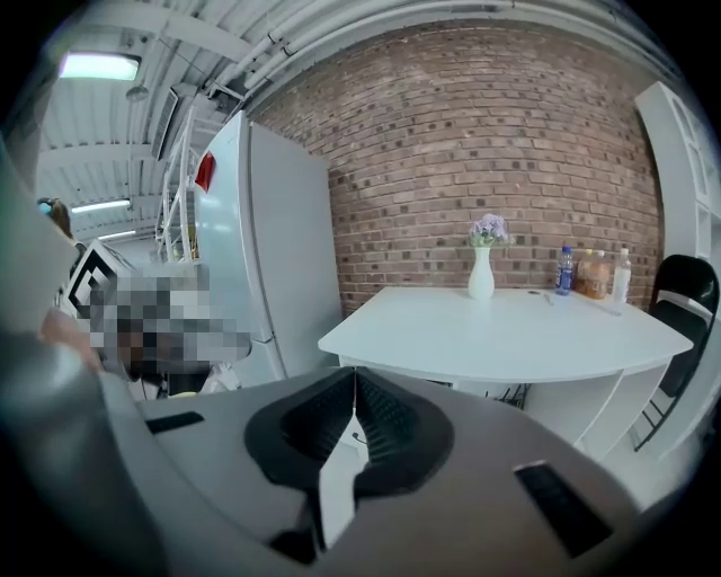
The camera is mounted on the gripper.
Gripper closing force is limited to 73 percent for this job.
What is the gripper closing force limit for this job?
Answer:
The gripper closing force is limited to 73 percent.
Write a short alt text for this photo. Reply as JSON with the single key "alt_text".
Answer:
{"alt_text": "Wide-angle view past a gripper of a white table with a vase and bottles, in front of a brick wall beside a tall refrigerator."}
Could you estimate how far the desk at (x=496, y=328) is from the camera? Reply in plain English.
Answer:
It's 15.1 inches away.
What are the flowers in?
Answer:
A white vase
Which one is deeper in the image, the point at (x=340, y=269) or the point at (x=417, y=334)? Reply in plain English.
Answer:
That would be the point at (x=340, y=269).
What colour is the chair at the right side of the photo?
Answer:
Black
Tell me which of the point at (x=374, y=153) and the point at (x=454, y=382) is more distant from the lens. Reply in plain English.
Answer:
The farther one is the point at (x=374, y=153).
